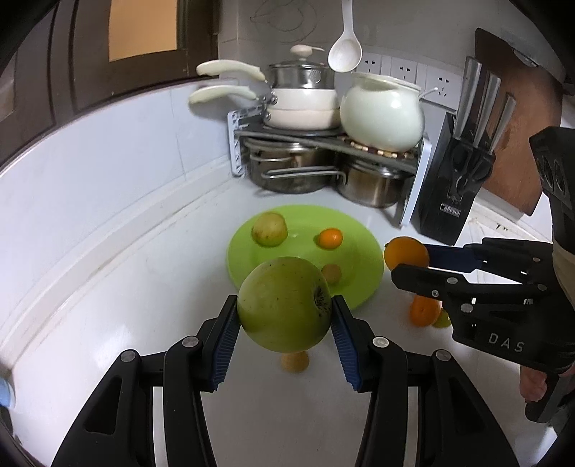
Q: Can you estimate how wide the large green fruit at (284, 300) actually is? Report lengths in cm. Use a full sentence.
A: The real-world width of the large green fruit at (284, 300) is close to 4.5 centimeters.
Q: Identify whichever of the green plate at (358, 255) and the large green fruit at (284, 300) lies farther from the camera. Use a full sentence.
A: For the green plate at (358, 255) versus the large green fruit at (284, 300), the deeper object is the green plate.
